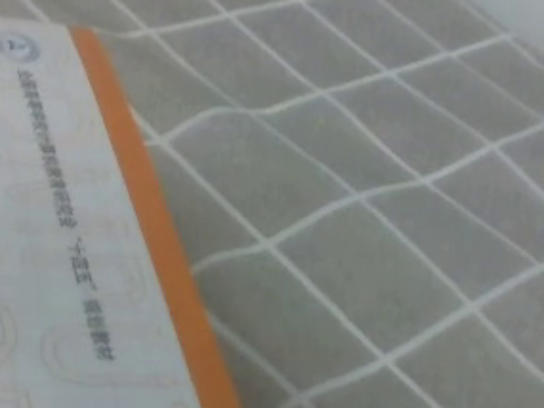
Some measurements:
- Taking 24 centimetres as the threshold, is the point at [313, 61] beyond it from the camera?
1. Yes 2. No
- 1.
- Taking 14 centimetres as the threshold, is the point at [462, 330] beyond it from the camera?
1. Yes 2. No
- 1.
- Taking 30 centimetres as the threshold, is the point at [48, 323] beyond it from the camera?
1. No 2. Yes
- 1.
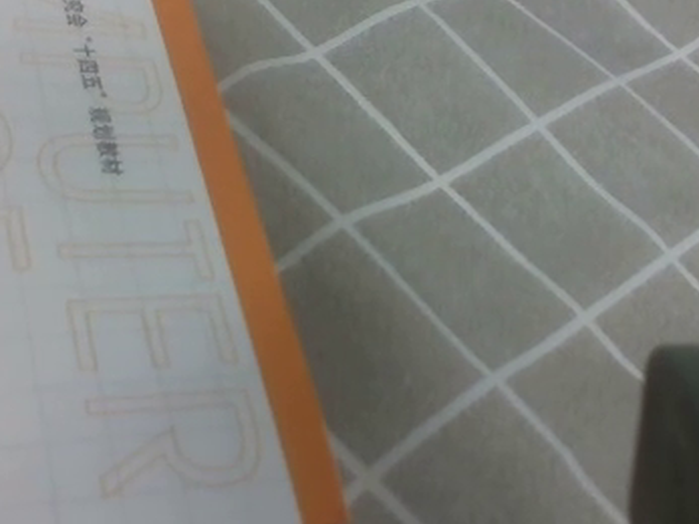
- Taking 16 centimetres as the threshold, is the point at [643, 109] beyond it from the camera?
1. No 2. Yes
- 2.
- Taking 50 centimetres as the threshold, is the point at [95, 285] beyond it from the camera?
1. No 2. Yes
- 1.
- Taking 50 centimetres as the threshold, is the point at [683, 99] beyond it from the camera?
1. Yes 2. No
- 2.
